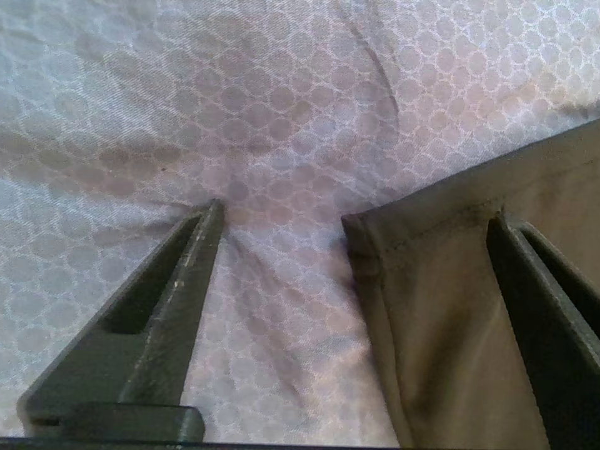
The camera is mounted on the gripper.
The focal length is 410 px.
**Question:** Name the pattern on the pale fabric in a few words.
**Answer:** Small, closely packed circles

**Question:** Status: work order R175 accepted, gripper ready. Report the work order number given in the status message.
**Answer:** R175

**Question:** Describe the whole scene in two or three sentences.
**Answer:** A wrinkled, pale fabric covers most of the view, and a brown piece of cloth with a stitched hem lies over it at the lower right. Two dark gripper fingers reach in from the lower left and the right, with the corner of the brown cloth between them.

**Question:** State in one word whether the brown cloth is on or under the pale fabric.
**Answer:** On

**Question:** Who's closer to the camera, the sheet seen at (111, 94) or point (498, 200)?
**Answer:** The sheet seen at (111, 94)

